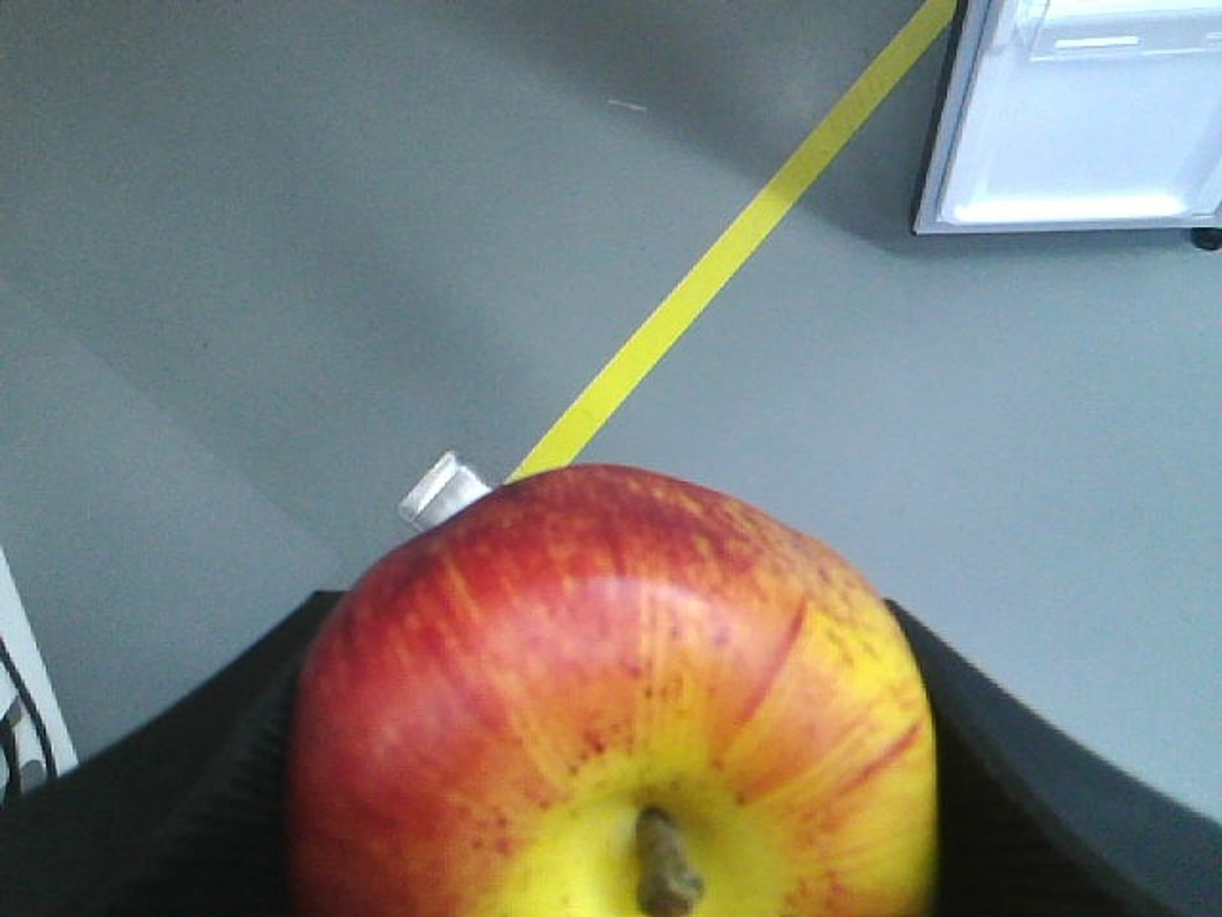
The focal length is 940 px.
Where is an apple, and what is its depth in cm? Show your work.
Pixel: (613, 696)
Edge pixels: (298, 690), (923, 690)
Size in pixels = 923 − 298 = 625 px
Actual size ≈ 6.2 cm
Depth = focal length × actual size / size in pixels = 940 × 6.2 / 625 = 9.3 cm
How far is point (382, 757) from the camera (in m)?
0.086
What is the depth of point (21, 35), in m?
1.859
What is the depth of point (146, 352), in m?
1.440
